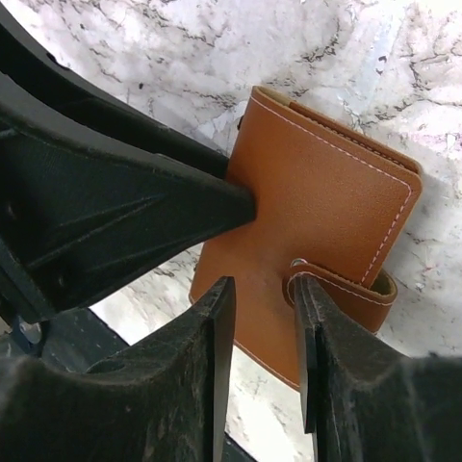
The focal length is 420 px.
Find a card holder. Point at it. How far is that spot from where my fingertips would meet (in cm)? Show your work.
Where the fingertips would meet: pixel (265, 285), depth ~ 14.9 cm
Card holder: pixel (334, 185), depth ~ 14.5 cm
Ahead = object depth - fingertip depth = 14.5 - 14.9 = -0.4 cm
Right of the fingertips ~ 2.4 cm
Down from the fingertips ~ -3.5 cm
Total distance = sqrt(ahead**2 + right**2 + down**2) = sqrt((-0.4)**2 + 2.4**2 + (-3.5)**2) = 4.3 cm
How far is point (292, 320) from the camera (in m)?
0.168
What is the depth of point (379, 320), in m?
0.151
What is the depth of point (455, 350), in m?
0.154
